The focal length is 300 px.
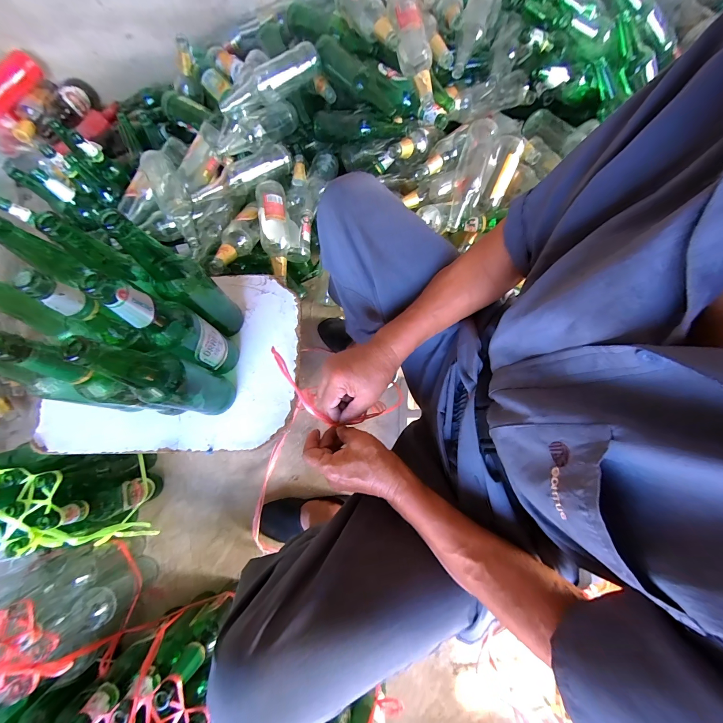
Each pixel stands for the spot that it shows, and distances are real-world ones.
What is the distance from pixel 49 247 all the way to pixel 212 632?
26.16 inches

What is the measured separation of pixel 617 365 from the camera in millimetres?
197

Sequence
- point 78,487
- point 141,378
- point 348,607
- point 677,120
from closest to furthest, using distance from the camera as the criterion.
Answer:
point 677,120 → point 348,607 → point 141,378 → point 78,487

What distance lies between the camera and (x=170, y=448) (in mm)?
503

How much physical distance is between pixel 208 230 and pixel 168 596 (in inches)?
32.99

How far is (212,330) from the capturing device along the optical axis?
1.489 feet

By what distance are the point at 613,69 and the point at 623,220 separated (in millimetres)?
867

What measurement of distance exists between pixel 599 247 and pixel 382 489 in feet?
1.01

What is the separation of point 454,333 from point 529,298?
0.18 metres

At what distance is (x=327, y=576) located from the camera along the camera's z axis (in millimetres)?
319

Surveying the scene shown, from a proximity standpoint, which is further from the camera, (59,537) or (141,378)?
(59,537)

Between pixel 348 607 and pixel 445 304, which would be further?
pixel 445 304

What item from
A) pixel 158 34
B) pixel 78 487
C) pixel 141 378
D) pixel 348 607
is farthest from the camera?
pixel 158 34

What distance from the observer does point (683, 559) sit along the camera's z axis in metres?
0.16

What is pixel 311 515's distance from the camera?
64.1cm

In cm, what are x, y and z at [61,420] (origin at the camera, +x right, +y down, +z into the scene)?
(-51.3, 10.1, 52.0)

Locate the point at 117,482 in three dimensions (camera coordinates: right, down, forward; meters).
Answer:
(-0.527, 0.261, 0.658)

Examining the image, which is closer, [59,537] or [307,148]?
[59,537]

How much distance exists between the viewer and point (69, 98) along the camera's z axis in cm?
87.6

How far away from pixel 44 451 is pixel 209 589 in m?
0.46

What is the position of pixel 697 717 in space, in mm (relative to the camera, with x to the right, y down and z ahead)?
(174, 184, 157)

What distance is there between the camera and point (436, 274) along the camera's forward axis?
0.42 metres

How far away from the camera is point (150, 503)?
0.74m
